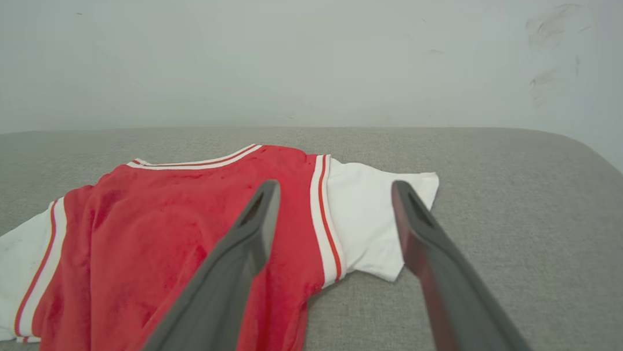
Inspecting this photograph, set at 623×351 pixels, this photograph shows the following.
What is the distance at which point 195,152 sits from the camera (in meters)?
0.379

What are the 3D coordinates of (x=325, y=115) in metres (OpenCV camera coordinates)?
(0.029, -0.124, 0.576)

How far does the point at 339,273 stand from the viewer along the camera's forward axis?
20.8 centimetres

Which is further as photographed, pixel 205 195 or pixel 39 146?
pixel 39 146

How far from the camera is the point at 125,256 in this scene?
226 mm

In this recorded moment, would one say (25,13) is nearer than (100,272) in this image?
No

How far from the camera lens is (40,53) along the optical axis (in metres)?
0.578

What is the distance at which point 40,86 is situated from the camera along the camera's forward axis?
0.621m

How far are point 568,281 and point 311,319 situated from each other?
0.644 feet

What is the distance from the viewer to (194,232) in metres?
0.245

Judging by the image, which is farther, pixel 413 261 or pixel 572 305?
pixel 572 305

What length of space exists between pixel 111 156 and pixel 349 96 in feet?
1.302

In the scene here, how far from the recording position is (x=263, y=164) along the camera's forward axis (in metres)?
0.320

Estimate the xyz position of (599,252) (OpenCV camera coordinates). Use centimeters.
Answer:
(24.2, 6.5, 21.3)

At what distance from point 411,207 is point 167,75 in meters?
0.612

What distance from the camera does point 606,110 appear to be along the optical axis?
48.9cm

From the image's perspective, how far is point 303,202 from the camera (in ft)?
0.879

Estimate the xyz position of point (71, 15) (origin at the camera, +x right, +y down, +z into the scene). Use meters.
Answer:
(-0.442, -0.294, 0.525)

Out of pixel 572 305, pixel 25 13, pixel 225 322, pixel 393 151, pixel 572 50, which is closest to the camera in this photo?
pixel 225 322

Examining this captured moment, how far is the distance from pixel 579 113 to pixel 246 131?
0.628 meters

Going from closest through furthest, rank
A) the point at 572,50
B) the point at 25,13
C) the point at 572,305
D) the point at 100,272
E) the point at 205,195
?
the point at 572,305, the point at 100,272, the point at 205,195, the point at 572,50, the point at 25,13

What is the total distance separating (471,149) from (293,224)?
0.252 meters

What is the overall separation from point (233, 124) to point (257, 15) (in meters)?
0.223
